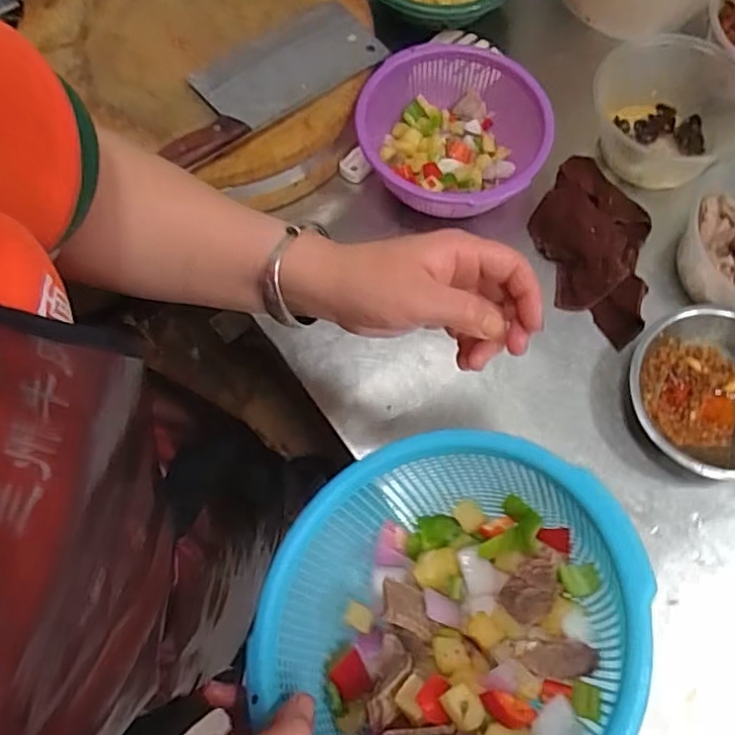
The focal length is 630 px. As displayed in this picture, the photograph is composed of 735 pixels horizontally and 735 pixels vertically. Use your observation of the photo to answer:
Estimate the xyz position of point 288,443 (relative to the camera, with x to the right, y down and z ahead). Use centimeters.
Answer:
(-17.0, 16.9, 137.4)

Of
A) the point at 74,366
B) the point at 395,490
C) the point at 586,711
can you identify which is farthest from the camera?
the point at 395,490

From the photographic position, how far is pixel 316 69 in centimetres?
67.6

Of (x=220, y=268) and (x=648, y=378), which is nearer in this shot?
(x=220, y=268)

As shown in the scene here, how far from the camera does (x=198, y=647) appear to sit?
458mm

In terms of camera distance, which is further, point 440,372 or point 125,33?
point 125,33

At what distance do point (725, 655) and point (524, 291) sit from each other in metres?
0.397

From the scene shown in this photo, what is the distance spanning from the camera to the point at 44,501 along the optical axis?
0.747 feet

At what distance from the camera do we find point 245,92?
0.661 m

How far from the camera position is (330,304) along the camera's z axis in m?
0.369

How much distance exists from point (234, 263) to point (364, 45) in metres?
0.431

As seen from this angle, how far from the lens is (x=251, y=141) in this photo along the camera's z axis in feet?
2.134

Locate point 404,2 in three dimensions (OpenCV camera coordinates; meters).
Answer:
(0.044, -0.417, 0.750)

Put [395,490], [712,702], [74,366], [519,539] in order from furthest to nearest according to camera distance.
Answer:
[712,702] > [395,490] > [519,539] > [74,366]

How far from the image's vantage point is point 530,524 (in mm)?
326

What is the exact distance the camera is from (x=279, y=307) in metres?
0.381

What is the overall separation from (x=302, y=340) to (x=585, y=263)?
301mm

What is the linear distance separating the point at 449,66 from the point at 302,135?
21.1 cm

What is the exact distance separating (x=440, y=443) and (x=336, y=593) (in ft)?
0.376

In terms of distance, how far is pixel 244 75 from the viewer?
67.7 centimetres

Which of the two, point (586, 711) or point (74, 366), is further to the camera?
point (586, 711)

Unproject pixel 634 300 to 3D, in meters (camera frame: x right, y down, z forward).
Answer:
(0.270, -0.066, 0.626)

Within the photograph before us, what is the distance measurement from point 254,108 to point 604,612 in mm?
562
